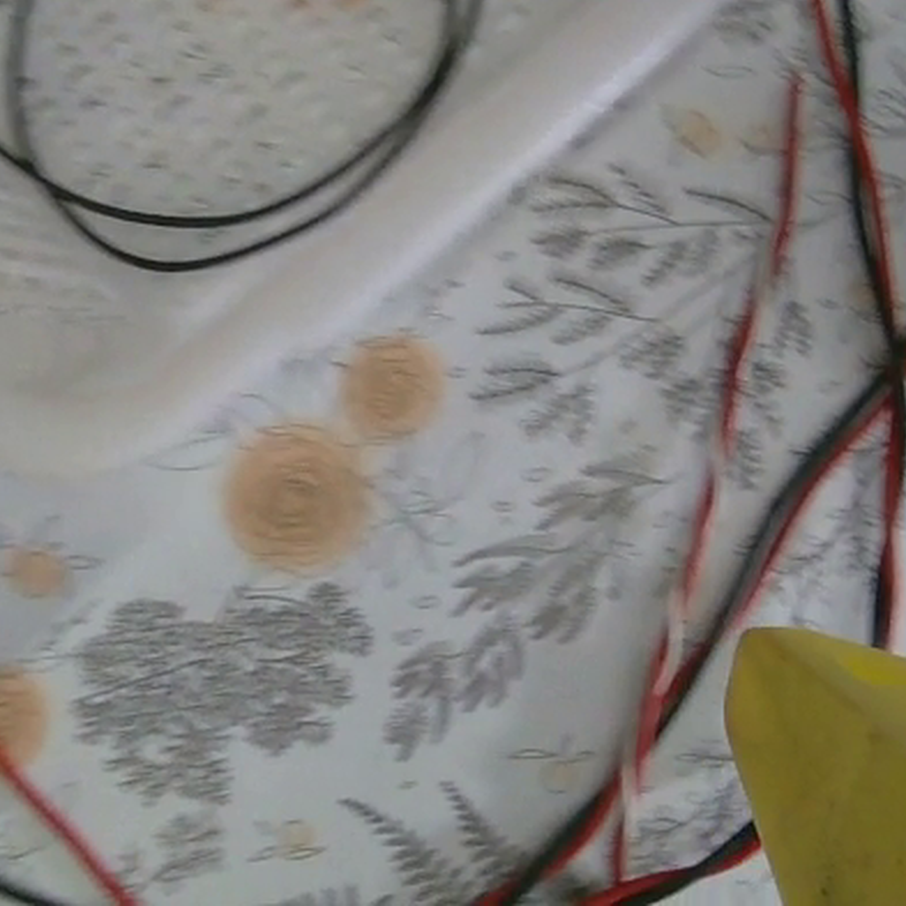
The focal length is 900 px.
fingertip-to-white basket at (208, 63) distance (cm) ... 22.2
